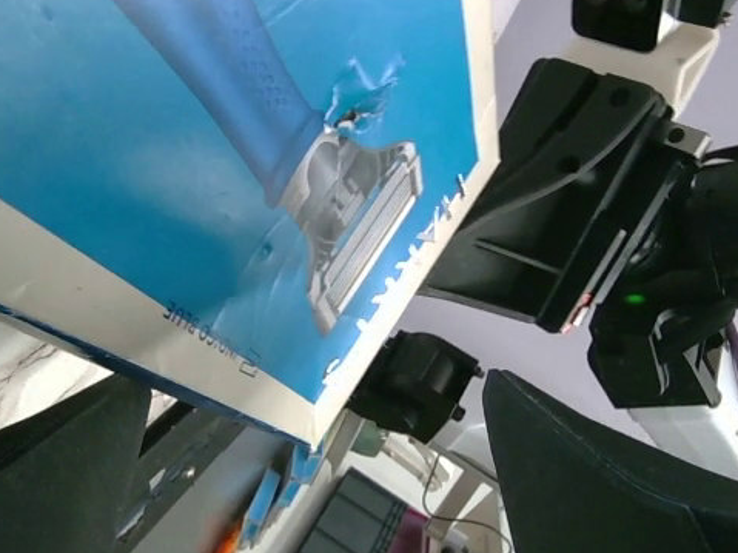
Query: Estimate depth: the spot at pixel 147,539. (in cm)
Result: It's 42.4 centimeters away.
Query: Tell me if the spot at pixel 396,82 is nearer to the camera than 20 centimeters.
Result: yes
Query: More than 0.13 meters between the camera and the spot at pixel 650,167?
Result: yes
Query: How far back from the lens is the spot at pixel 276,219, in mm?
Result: The depth is 120 millimeters.
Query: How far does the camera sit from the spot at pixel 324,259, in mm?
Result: About 140 millimeters from the camera.
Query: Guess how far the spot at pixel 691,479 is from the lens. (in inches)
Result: Around 3.2 inches.
